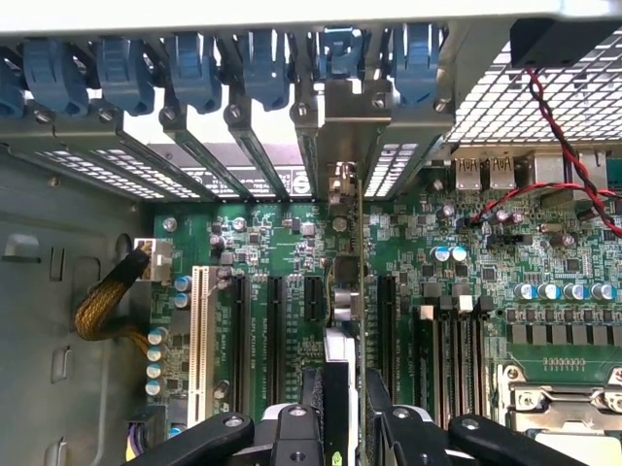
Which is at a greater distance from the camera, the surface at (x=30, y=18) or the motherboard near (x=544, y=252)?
The motherboard near (x=544, y=252)
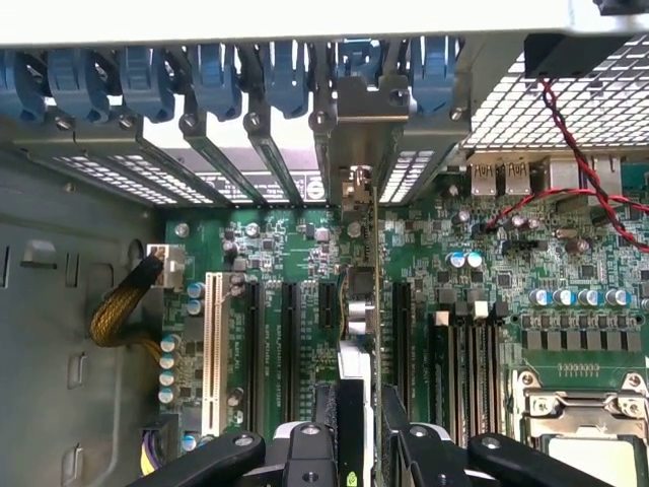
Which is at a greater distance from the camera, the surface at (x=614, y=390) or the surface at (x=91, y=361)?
The surface at (x=614, y=390)
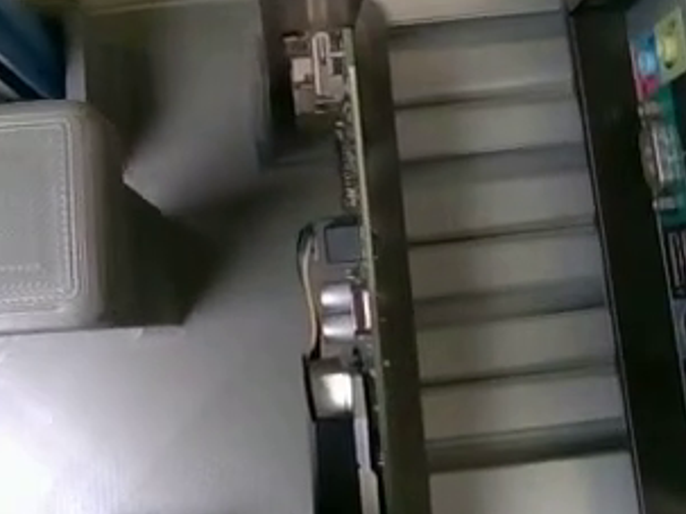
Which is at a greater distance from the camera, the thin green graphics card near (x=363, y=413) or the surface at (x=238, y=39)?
The surface at (x=238, y=39)
